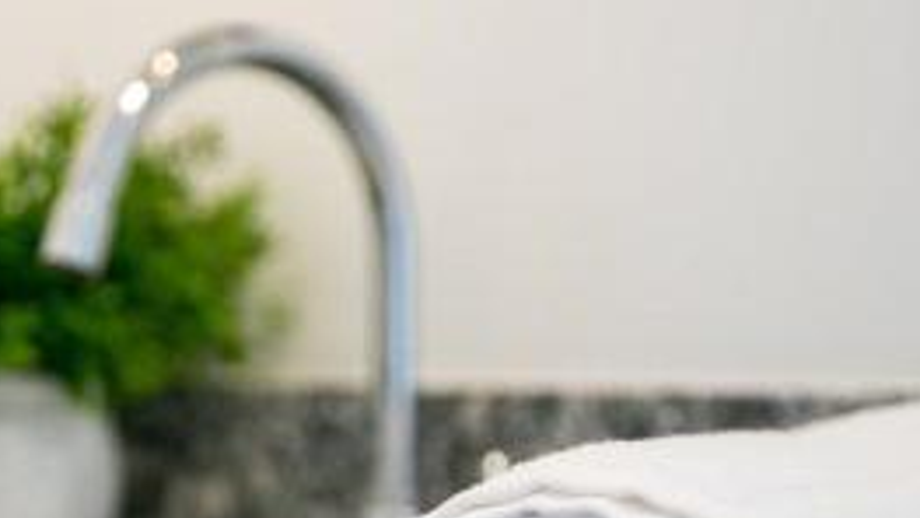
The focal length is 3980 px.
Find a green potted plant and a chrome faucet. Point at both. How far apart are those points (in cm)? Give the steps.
Green potted plant: at (47, 330), depth: about 144.4 cm
Chrome faucet: at (379, 183), depth: about 138.0 cm
Gap in the image plane: about 12.8 cm
Depth gap = 144.4 - 138.0 = 6.4 cm
Total distance = sqrt(gap in the image plane^2 + depth gap^2) = sqrt(12.8^2 + 6.4^2) = 14.3 cm
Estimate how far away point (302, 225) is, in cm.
148.7
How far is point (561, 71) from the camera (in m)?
1.42
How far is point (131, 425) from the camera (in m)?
1.53
